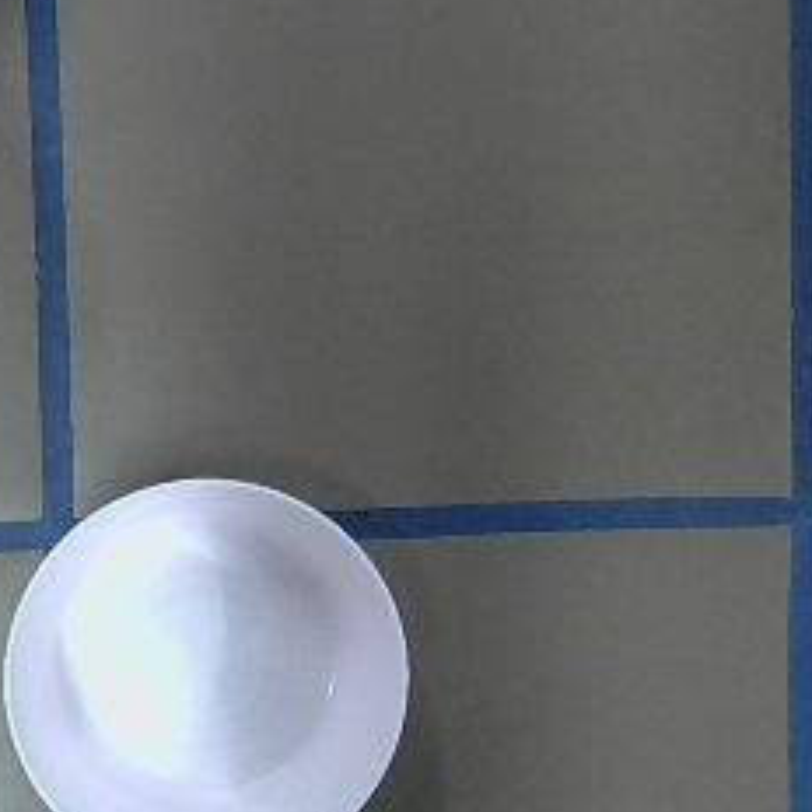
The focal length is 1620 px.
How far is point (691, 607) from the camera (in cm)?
52.1
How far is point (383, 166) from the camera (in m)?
0.514
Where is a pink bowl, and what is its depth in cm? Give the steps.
Location: (208, 680)
Edges: (5, 680), (411, 680)
Size in the image = 411 - 5 = 406 px
Actual size ≈ 12.1 cm
Distance from the camera = focal length * actual size / size in the image = 1620 * 12.1 / 406 = 48.3 cm
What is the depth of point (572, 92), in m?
0.513
